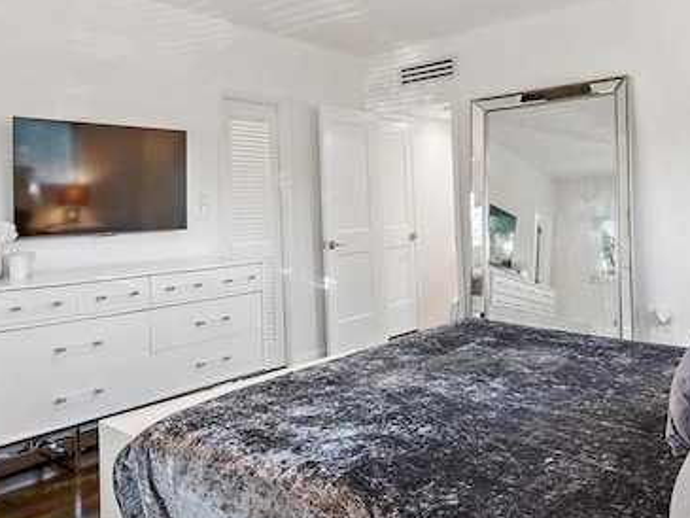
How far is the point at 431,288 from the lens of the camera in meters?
6.26

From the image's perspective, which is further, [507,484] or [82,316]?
[82,316]

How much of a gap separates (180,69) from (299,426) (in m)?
2.98

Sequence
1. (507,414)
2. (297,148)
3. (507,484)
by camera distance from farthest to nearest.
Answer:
(297,148) > (507,414) > (507,484)

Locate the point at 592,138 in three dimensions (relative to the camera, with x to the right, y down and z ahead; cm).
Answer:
(158, -80, 422)

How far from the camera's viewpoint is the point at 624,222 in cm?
409

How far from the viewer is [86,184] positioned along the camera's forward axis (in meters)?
3.15

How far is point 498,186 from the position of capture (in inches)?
179

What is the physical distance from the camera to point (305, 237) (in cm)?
478

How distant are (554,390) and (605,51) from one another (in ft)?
10.1

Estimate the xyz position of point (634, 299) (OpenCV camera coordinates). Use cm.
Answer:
(173, 23, 409)

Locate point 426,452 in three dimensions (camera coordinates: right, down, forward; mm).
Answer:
(159, 401, 1355)

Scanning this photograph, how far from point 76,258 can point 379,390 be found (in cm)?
220

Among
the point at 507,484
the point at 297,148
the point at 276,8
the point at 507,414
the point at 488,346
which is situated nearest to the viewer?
the point at 507,484

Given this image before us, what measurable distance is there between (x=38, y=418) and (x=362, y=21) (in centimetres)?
324

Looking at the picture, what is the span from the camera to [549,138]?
4.40m

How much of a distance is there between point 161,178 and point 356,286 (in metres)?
2.01

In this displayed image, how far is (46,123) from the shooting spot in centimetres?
293

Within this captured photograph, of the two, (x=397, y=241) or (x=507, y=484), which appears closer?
(x=507, y=484)

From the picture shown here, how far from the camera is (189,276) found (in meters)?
3.31

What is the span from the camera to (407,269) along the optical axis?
5.81 meters

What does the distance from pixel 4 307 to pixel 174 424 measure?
4.78 feet

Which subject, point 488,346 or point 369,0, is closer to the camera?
point 488,346
